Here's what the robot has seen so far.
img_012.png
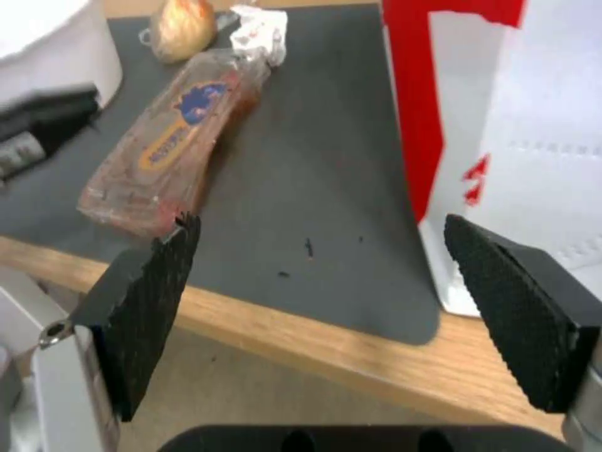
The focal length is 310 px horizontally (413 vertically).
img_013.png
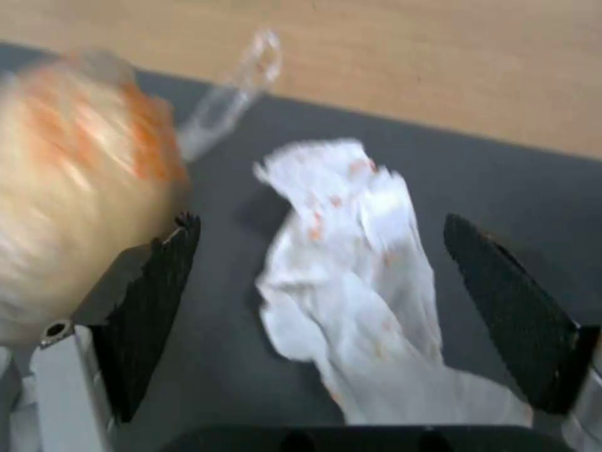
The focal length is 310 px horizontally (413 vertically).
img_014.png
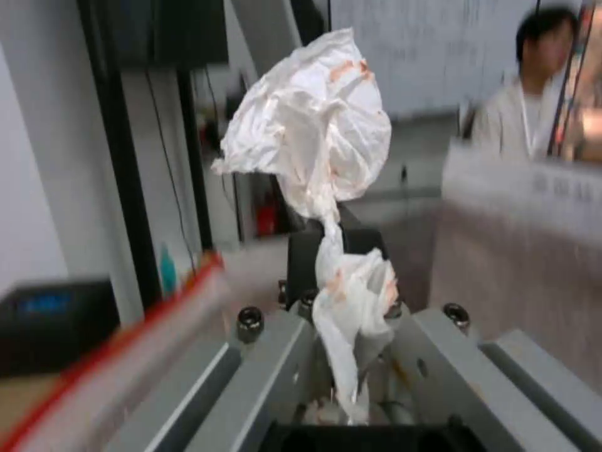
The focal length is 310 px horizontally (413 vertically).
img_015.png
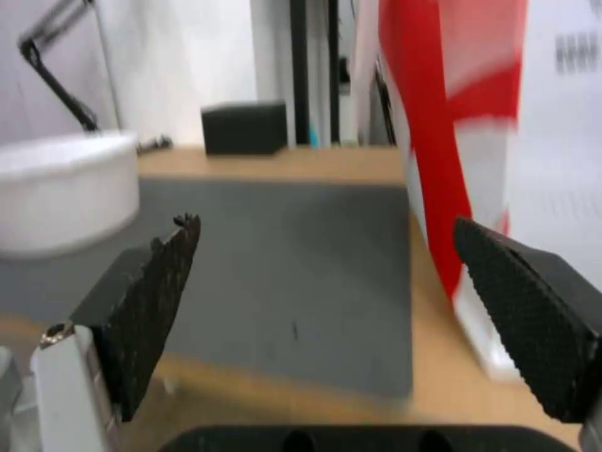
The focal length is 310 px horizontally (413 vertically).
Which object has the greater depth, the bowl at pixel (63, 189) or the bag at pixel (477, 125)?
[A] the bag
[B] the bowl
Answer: B
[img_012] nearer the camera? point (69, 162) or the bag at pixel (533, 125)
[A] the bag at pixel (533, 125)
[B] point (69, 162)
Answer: A
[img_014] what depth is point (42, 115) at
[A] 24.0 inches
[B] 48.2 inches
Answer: A
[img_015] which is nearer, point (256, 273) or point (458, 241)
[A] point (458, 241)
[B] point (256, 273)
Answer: A
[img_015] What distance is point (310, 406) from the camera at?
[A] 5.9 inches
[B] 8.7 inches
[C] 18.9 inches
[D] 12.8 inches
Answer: B
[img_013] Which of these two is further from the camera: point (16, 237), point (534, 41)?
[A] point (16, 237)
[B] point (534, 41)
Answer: B
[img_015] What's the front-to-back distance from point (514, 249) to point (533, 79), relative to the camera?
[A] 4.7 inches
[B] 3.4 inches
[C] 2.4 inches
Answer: B
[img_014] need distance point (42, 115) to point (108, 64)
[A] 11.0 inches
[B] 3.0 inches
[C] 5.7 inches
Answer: C
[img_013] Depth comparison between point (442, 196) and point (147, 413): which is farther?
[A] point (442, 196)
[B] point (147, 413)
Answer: A
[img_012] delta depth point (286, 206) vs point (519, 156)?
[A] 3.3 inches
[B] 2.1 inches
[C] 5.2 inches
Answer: C
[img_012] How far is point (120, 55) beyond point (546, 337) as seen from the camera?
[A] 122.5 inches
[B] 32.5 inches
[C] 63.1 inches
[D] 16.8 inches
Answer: D
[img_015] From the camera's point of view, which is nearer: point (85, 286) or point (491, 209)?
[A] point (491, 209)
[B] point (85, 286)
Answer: A
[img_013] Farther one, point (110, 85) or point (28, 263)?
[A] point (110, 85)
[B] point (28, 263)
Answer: A
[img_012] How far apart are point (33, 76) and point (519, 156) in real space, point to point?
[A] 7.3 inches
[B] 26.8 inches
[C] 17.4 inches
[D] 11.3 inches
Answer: C
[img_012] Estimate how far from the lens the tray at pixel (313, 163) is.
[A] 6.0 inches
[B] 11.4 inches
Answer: B
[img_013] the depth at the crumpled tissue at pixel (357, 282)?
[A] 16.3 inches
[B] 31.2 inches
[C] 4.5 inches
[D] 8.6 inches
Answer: C
